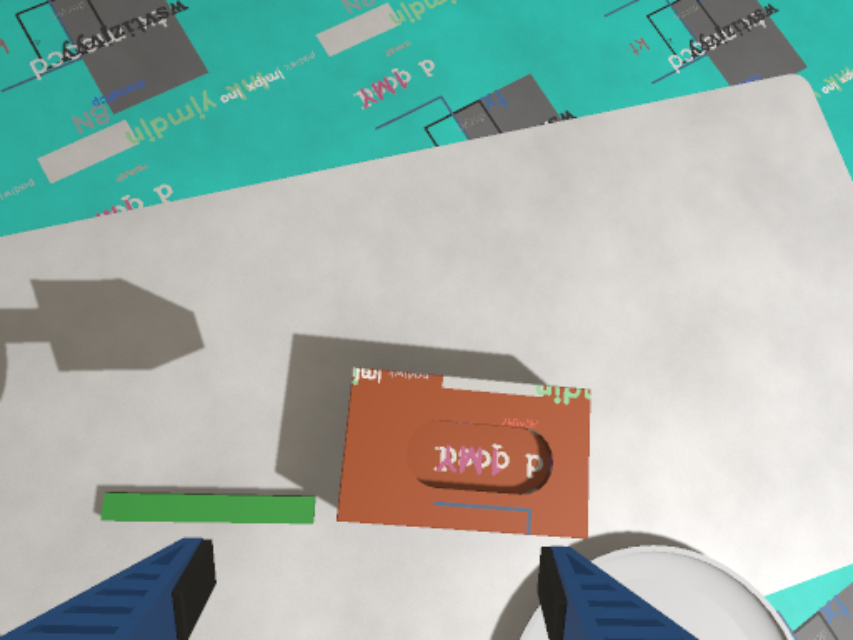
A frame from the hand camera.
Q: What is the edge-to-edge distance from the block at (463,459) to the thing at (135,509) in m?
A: 0.012
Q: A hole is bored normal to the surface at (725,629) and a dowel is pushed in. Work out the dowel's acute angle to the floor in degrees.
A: 90
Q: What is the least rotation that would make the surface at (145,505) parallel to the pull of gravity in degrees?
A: 90
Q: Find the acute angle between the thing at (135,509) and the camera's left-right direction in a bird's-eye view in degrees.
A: 2
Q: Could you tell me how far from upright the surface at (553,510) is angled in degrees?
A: 90
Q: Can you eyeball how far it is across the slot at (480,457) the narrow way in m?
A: 0.028
